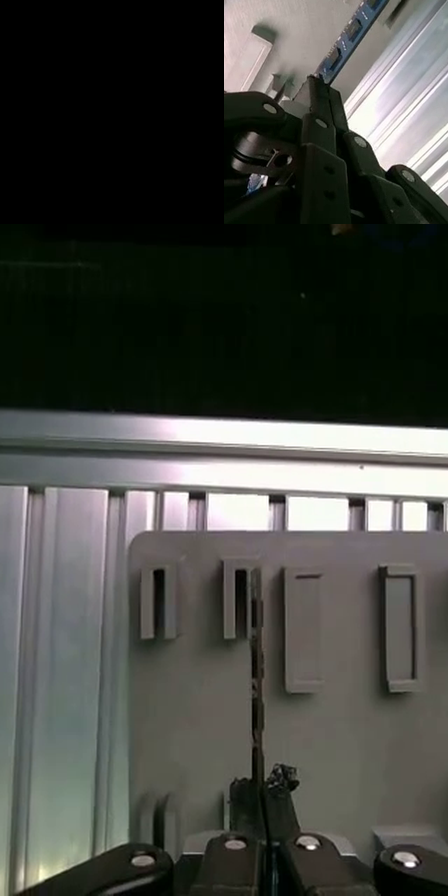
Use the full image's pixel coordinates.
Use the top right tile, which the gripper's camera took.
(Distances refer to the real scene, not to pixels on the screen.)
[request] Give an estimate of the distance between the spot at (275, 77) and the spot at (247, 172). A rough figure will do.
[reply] 16cm
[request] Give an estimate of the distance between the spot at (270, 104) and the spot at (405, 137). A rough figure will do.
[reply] 20cm
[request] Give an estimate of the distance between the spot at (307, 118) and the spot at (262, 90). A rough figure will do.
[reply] 15cm
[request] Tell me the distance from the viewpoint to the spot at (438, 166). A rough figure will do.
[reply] 32cm
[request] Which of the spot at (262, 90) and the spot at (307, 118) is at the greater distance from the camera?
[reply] the spot at (262, 90)
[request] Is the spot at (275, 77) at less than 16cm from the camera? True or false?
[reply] false
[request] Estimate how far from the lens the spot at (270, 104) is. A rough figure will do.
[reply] 12cm
